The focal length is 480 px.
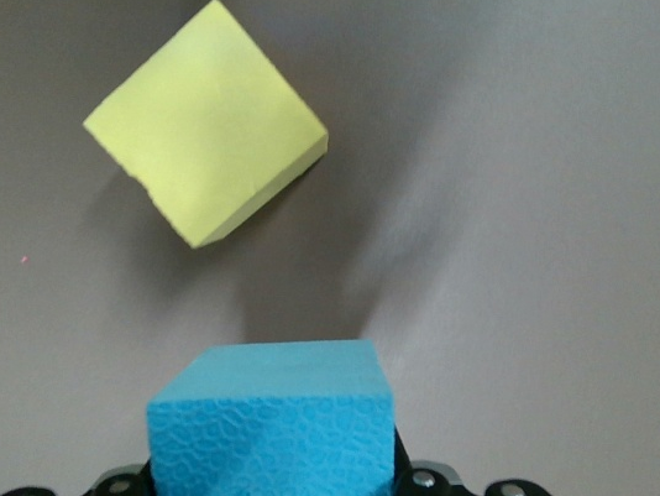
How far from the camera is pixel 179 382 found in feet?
0.407

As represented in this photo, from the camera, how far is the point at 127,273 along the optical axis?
224 millimetres

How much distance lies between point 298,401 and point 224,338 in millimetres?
127

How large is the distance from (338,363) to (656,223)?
0.592ft

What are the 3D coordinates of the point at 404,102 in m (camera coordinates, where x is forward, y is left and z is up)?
(0.220, -0.034, 0.066)

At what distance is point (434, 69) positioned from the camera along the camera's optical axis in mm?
219

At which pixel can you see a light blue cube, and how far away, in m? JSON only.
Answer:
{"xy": [272, 442], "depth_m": 0.109}

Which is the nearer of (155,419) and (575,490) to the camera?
(155,419)

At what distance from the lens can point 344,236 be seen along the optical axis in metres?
0.224

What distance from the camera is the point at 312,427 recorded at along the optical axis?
0.108 meters

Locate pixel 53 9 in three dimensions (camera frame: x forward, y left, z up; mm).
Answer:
(214, 125, 107)

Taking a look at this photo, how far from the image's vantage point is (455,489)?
119mm

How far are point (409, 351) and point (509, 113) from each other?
12.0 centimetres

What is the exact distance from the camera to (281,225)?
223 mm

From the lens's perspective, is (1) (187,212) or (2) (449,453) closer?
(1) (187,212)

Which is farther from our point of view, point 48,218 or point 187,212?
point 48,218

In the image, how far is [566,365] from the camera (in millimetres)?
231

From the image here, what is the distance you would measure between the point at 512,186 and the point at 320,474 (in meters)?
0.165
